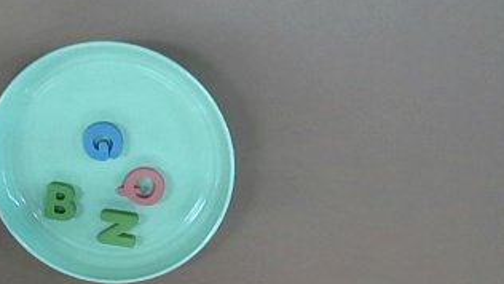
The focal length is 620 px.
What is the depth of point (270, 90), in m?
0.498
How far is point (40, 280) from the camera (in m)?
0.547
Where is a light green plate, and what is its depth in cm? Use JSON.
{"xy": [55, 177], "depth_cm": 51.4}
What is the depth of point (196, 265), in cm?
54.4
